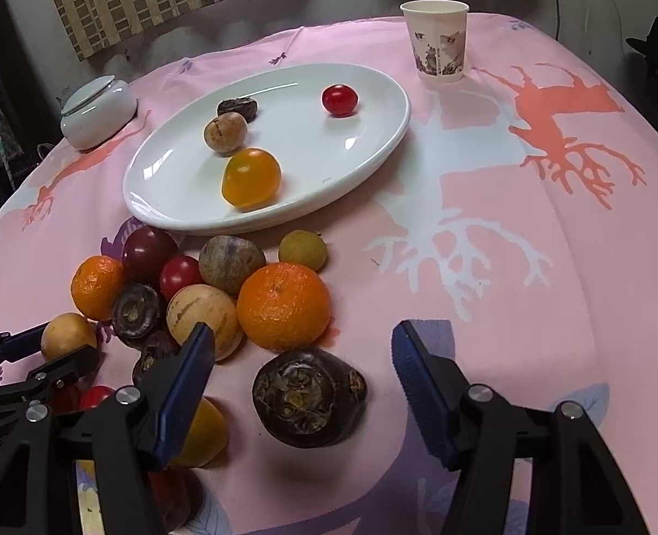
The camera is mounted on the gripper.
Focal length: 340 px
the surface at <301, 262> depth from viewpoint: 18.4 cm
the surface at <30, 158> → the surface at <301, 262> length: 157.3 cm
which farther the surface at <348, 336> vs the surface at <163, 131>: the surface at <163, 131>
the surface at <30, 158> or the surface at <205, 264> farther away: the surface at <30, 158>
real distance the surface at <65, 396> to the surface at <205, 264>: 12.9 cm
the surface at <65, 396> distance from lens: 15.0 cm
